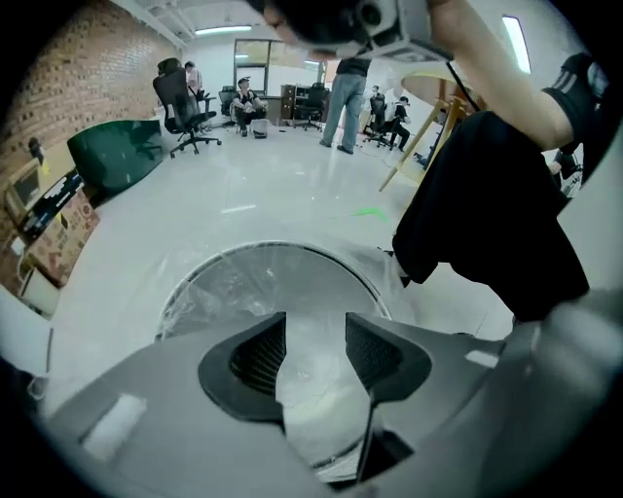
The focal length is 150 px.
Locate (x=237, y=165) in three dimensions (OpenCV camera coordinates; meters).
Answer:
(-0.653, -0.675, 1.088)

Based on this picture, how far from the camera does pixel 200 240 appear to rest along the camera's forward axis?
21.32 inches

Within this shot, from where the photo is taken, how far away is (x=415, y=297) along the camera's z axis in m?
0.50

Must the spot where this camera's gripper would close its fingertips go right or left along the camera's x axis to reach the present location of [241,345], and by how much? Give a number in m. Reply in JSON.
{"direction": "left", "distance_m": 0.040}

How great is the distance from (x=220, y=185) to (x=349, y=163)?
1.26 m

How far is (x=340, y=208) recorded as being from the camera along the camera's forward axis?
813 millimetres

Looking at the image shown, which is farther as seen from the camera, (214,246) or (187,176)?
(187,176)

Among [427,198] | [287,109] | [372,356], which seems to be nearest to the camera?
[372,356]

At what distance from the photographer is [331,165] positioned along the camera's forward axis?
4.275 ft

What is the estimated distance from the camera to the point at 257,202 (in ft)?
2.48

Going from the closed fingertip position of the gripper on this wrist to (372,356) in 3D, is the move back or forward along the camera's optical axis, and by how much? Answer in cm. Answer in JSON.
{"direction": "back", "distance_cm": 4.6}

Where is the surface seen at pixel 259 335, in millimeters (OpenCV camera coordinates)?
(-28, 47, 66)

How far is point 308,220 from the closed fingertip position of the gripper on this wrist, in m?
0.62

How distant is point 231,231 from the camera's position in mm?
599

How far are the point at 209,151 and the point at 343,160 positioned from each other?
160.6 cm

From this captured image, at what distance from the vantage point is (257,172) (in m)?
1.02

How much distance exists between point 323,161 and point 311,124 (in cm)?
286.5

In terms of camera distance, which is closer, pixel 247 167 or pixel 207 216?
pixel 207 216

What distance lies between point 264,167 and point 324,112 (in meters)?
3.57

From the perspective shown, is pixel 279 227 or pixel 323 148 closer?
pixel 279 227

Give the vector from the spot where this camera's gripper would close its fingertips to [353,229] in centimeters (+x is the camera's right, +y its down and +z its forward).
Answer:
(19.2, -13.0, 59.7)

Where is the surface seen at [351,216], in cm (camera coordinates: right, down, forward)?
(21.0, -15.3, 77.7)

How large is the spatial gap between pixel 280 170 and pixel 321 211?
595 millimetres

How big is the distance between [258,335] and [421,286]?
0.69 m

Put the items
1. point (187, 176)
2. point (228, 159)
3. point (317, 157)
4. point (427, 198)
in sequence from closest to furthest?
point (427, 198), point (187, 176), point (228, 159), point (317, 157)

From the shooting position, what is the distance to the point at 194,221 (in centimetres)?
60.9

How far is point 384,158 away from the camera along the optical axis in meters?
2.02
